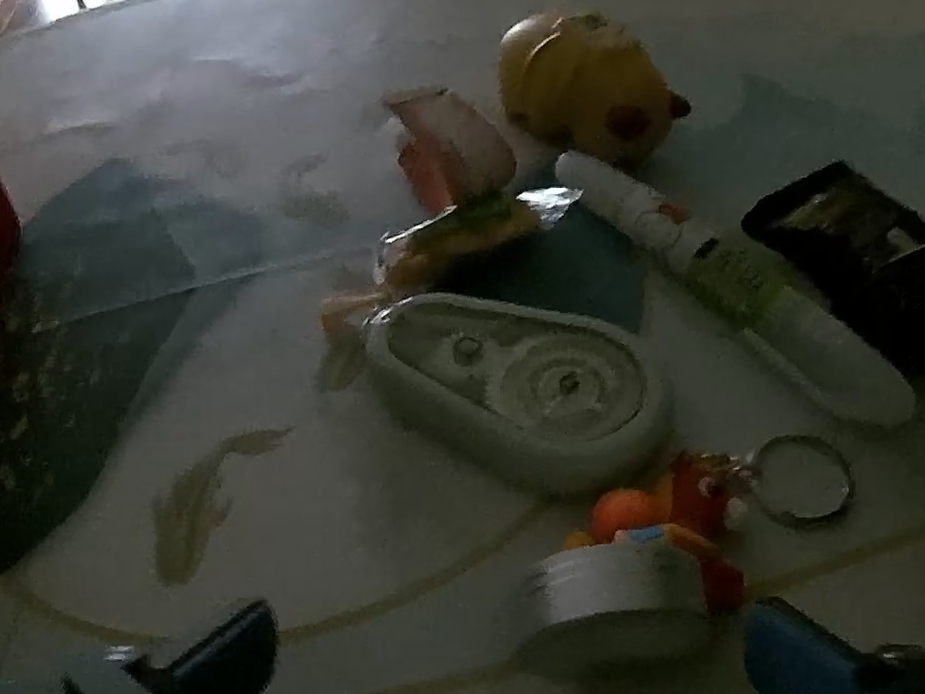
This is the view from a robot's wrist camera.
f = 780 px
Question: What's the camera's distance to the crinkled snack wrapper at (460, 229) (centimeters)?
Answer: The crinkled snack wrapper at (460, 229) sits about 23.0 cm away.

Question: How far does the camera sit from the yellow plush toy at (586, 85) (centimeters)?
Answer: 25.1 cm from the camera.

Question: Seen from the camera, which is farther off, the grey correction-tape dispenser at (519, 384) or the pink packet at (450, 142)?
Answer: Farther: the pink packet

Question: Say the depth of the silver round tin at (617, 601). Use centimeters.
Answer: About 14.2 cm from the camera.

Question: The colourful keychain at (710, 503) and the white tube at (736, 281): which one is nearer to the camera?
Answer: The colourful keychain, it seems.

